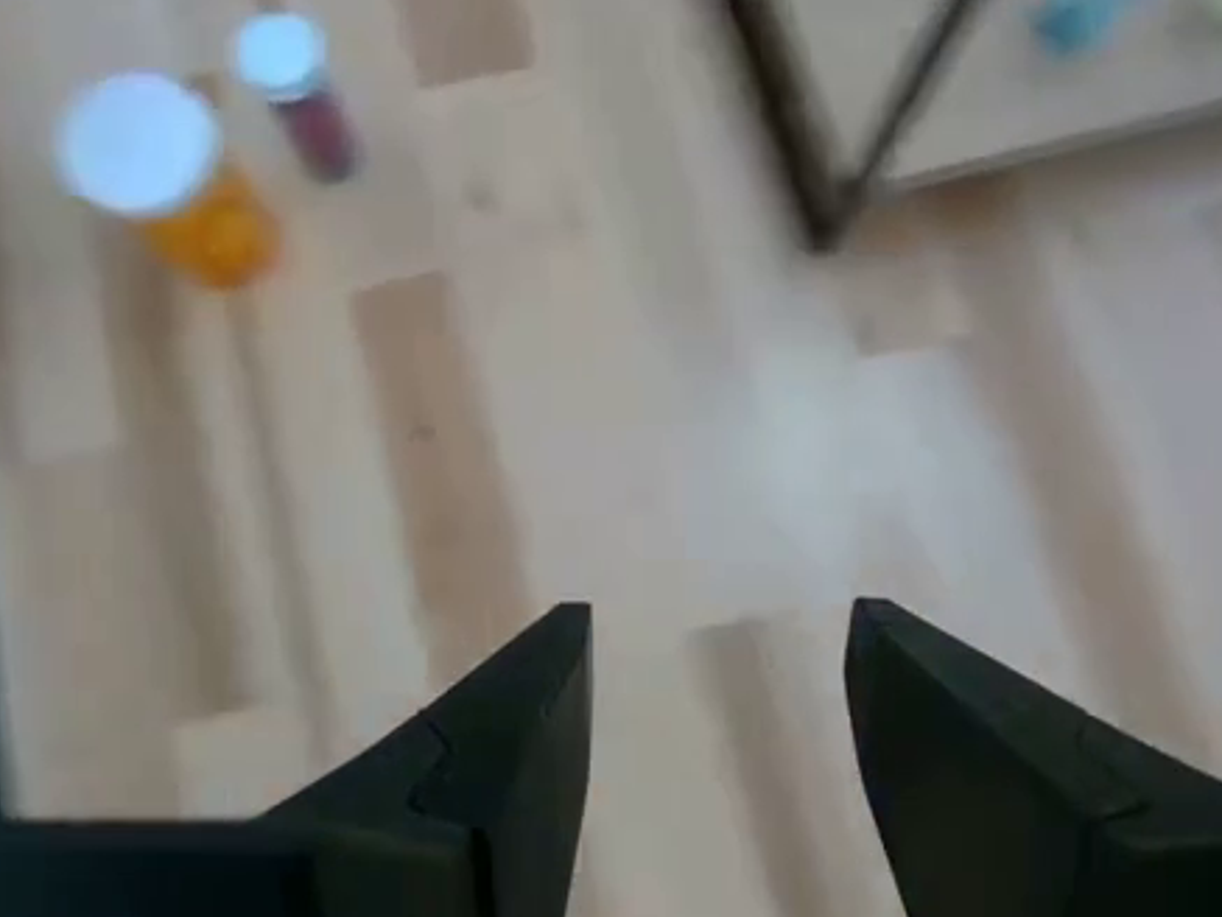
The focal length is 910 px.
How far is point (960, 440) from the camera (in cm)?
33.5
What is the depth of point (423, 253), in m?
0.34
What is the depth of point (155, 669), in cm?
30.2
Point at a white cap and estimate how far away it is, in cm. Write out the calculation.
Position in the image: (138, 141)
Endpoints: (57, 145), (219, 145)
Span in the image = 219 - 57 = 162 px
Actual span ~ 4.7 cm
Depth = focal length * actual span / span in the image = 910 * 4.7 / 162 = 26.4 cm
